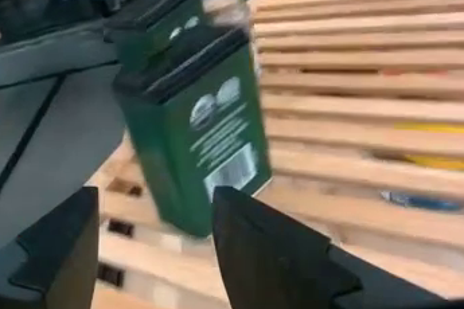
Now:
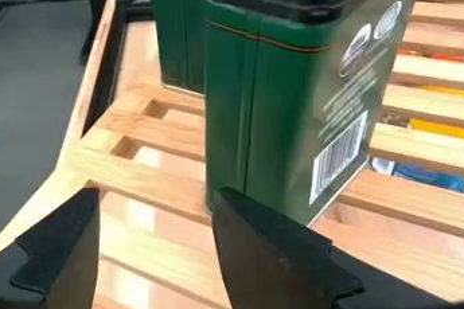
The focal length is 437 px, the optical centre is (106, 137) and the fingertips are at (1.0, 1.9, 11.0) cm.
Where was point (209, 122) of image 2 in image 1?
[144, 165]
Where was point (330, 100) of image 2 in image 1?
[195, 142]
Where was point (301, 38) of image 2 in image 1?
[155, 112]
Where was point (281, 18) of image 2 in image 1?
[142, 103]
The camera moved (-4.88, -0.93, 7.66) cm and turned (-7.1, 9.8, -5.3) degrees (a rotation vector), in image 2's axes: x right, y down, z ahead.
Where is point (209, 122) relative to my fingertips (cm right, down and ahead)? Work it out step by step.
Match in image 1: (144, 165)
Lens distortion: small
Corrected for the turn = (144, 165) rotated by (7.1, -9.8, 5.3) degrees = (69, 111)
Parallax in x = 69 - 209 = -140 px
Pixels from centre = 69 - 106 = -37 px
Depth = (focal length × move right - pixels from centre × move ahead) / parallax = (437 × (-4.88) - (-37) × 7.66) / (-140) = (-2132.56 - (-283.42)) / (-140) = -1849.14 / (-140) = 13.2 cm
Right of the camera = (x - centre x) × depth / focal length = (209 - 106) × 13.2 / 437 = 3.1 cm
Down from the camera = (y - centre y) × depth / focal length = (122 - 137) × 13.2 / 437 = -0.5 cm
Offset = (right, down, depth) - fingertips = (3.1, -0.5, 13.2) - (1.0, 1.9, 11.0) = (2.1, -2.4, 2.2) cm
Would closing now pinch that exact spot? no
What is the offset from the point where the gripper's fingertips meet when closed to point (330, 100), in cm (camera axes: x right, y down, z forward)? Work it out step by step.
Match in image 1: (195, 142)
Lens distortion: small
Corrected for the turn = (195, 142) rotated by (7.1, -9.8, 5.3) degrees = (121, 93)
Parallax in x = 121 - 330 = -209 px
Pixels from centre = 121 - 106 = 15 px
Depth = (focal length × move right - pixels from centre × move ahead) / parallax = (437 × (-4.88) - 15 × 7.66) / (-209) = (-2132.56 - 114.9) / (-209) = -2247.46 / (-209) = 10.8 cm
Right of the camera = (x - centre x) × depth / focal length = (330 - 106) × 10.8 / 437 = 5.5 cm
Down from the camera = (y - centre y) × depth / focal length = (100 - 137) × 10.8 / 437 = -0.9 cm
Offset = (right, down, depth) - fingertips = (5.5, -0.9, 10.8) - (1.0, 1.9, 11.0) = (4.5, -2.8, -0.2) cm
Would closing now pinch that exact spot? no
